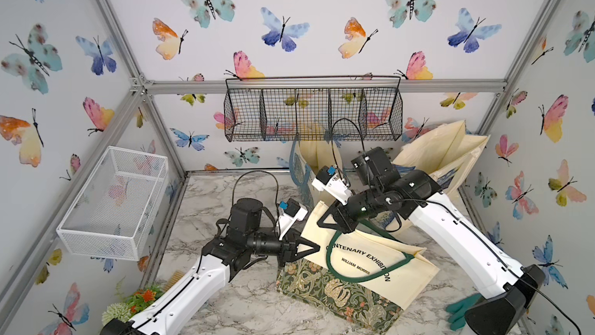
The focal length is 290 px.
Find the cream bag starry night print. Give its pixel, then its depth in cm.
(449, 147), 107.2 cm
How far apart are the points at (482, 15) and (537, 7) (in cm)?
13.9
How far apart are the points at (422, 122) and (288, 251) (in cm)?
77.1
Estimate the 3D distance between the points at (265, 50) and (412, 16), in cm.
43.3
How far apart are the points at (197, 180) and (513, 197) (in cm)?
116.6
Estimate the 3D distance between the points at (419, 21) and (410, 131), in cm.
39.0
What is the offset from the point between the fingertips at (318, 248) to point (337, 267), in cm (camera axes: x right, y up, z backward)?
5.0, -5.3, -3.1
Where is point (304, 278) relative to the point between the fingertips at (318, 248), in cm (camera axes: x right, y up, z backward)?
-3.4, -7.5, -0.6
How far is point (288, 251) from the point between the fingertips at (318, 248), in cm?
9.5
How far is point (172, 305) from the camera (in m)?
0.465
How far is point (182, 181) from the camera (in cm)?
125.8
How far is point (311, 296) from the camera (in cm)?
73.0
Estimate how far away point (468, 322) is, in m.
0.512
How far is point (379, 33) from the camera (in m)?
0.858
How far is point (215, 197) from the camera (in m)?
1.161
